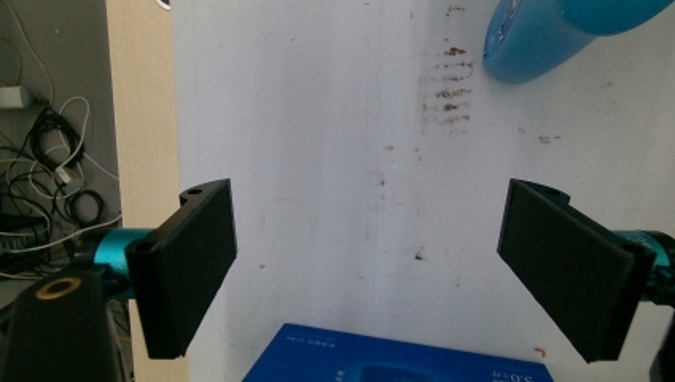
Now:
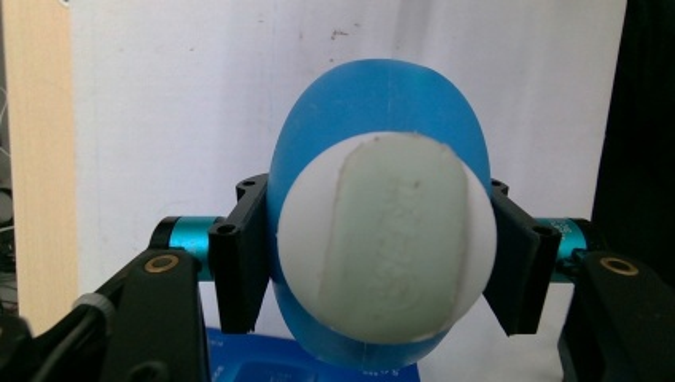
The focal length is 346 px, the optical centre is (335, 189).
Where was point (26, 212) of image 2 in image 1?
[131, 212]
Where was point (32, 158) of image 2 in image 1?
[137, 161]
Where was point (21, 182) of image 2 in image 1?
[128, 184]
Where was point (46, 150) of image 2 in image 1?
[149, 152]
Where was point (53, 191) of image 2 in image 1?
[156, 193]
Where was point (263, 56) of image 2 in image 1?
[369, 41]
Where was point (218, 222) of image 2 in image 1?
on the gripper
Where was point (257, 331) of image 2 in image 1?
[365, 333]
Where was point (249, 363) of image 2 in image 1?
[368, 368]
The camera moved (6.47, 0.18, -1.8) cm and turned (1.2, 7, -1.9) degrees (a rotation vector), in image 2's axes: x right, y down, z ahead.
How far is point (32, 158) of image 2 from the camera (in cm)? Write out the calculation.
Same point in image 1: (137, 161)
Lens distortion: small
Corrected for the turn = (137, 161) rotated by (-1.2, -7, 1.9) degrees = (78, 158)
Parallax in x = 78 - 32 = 46 px
Pixels from centre = 78 - 335 = -257 px
Depth = (focal length × move right - pixels from centre × move ahead) / parallax = (346 × 6.47 - (-257) × (-1.8)) / 46 = (2238.62 - 462.6) / 46 = 1776.02 / 46 = 38.6 cm
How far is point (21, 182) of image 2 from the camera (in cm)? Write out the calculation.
Same point in image 1: (128, 184)
Lens distortion: small
Corrected for the turn = (128, 184) rotated by (-1.2, -7, 1.9) degrees = (66, 183)
Parallax in x = 66 - 21 = 45 px
Pixels from centre = 66 - 335 = -269 px
Depth = (focal length × move right - pixels from centre × move ahead) / parallax = (346 × 6.47 - (-269) × (-1.8)) / 45 = (2238.62 - 484.2) / 45 = 1754.42 / 45 = 39.0 cm
